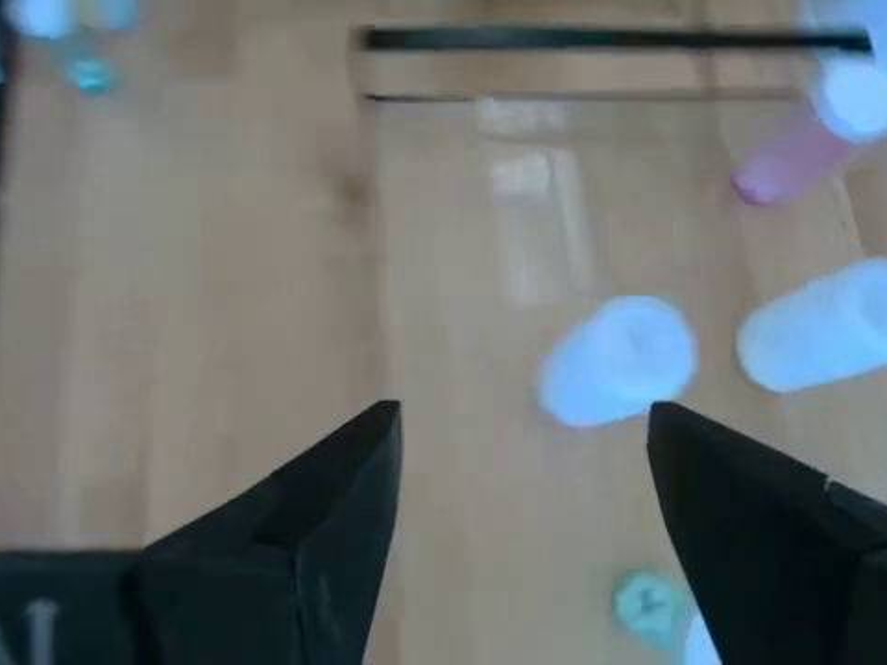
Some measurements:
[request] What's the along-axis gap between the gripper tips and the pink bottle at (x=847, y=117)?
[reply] 11.1cm
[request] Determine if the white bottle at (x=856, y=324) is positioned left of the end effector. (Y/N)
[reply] N
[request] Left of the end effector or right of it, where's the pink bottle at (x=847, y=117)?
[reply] Right
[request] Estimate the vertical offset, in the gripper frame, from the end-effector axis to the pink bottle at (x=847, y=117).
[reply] 5.3cm up
